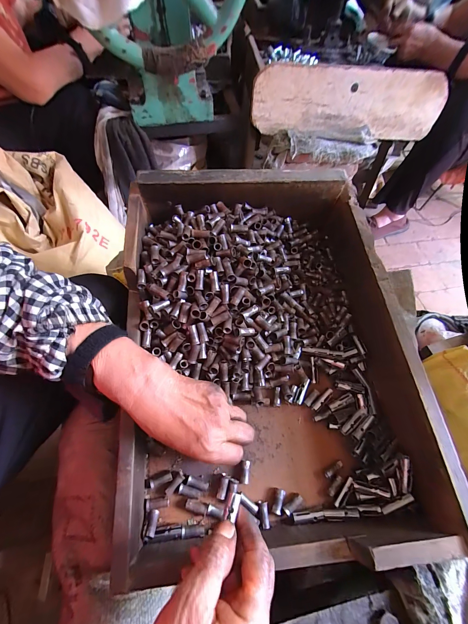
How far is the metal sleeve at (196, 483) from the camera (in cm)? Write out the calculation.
Edge pixels: (185, 478), (208, 488)
Physical size ~ 3.0 cm
Size in pixels = sqrt((208 - 185)**2 + (488 - 478)**2) = 25 px
Focal length ~ 260 px
Distance from the camera = focal length * physical size / size in pixels = 260 * 3.0 / 25 = 31.2 cm
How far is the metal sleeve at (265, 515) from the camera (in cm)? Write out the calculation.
Edge pixels: (262, 501), (266, 530)
Physical size ~ 3.3 cm
Size in pixels = sqrt((266 - 262)**2 + (530 - 501)**2) = 29 px
Distance from the camera = focal length * physical size / size in pixels = 260 * 3.3 / 29 = 29.6 cm
